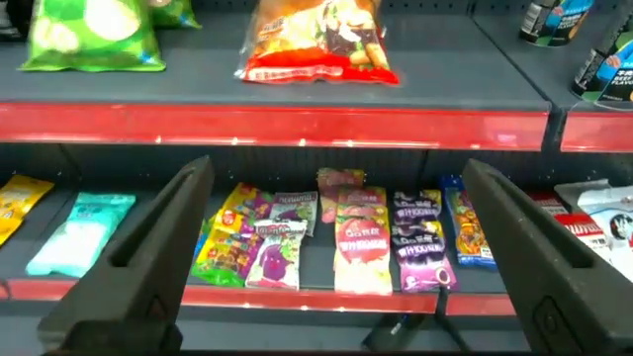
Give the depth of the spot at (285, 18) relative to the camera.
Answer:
Approximately 0.352 metres.
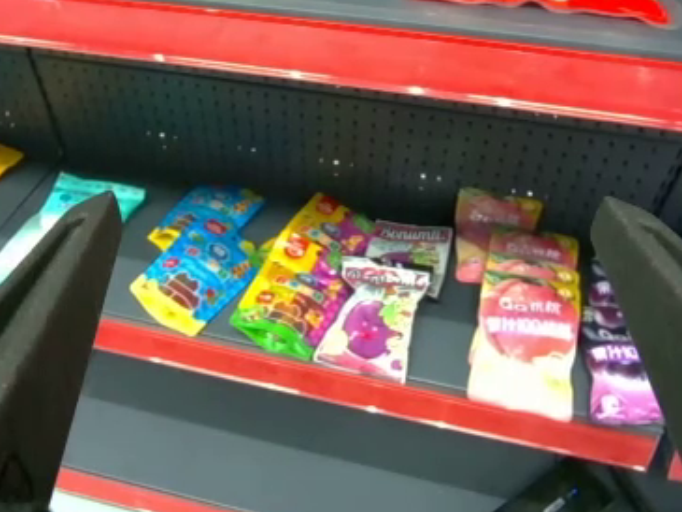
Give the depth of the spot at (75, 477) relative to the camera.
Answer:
Approximately 0.947 metres.
